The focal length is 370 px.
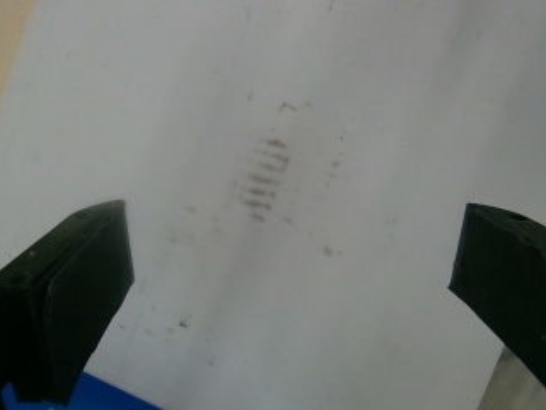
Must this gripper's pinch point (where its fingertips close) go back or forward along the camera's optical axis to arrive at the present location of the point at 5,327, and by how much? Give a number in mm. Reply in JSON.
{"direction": "back", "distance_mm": 54}

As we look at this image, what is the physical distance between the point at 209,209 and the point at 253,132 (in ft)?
0.256

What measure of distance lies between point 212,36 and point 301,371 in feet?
0.996

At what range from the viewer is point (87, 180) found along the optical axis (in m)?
0.332

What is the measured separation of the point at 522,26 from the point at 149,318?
402 mm

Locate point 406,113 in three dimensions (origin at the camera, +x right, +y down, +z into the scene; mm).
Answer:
(112, -77, 317)

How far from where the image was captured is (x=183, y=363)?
0.324 meters

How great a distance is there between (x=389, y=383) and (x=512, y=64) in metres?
0.284

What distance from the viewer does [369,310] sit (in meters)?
0.317

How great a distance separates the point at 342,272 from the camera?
31.8cm

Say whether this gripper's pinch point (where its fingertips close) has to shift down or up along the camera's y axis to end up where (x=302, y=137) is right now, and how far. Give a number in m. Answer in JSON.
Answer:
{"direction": "up", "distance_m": 0.065}

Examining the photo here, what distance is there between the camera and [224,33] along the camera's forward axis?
325 millimetres

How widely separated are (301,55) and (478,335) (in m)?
0.278

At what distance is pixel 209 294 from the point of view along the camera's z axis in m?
0.324

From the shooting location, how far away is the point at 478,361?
1.025 feet

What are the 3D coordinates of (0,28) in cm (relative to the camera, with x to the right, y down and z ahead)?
(-26.8, -17.4, 34.6)

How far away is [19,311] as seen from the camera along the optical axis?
0.059m

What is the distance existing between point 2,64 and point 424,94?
394 mm

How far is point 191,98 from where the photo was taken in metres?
0.327

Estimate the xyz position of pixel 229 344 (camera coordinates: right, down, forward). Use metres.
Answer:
(-0.038, 0.122, 0.322)

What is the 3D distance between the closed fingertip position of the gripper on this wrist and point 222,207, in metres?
0.217

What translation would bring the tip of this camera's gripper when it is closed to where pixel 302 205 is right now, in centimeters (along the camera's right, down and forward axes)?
(2.1, -0.6, 20.7)
